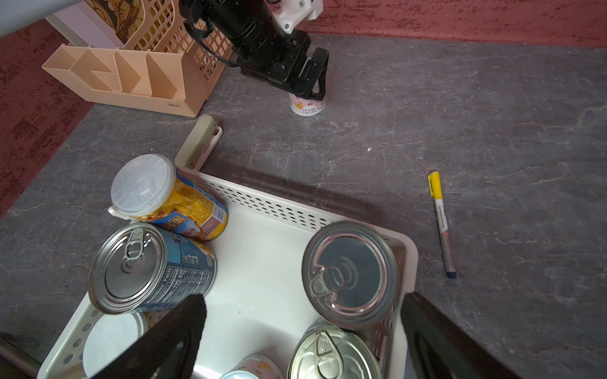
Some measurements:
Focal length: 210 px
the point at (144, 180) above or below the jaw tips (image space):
above
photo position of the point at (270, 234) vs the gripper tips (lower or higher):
higher
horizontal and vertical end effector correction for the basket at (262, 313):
5 cm to the left, 18 cm down
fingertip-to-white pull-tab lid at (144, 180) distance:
21 cm
